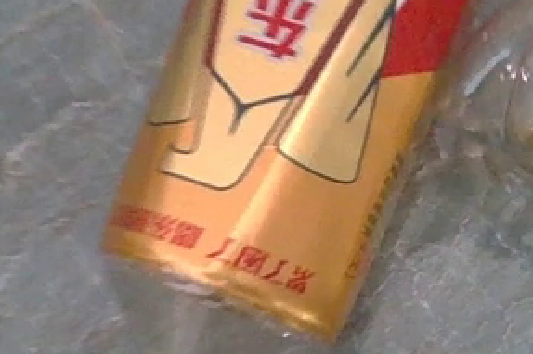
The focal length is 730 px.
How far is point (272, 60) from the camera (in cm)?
15.8
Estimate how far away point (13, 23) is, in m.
0.258
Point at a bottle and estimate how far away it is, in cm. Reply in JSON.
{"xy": [283, 128], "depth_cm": 15.6}
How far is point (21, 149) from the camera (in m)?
0.248
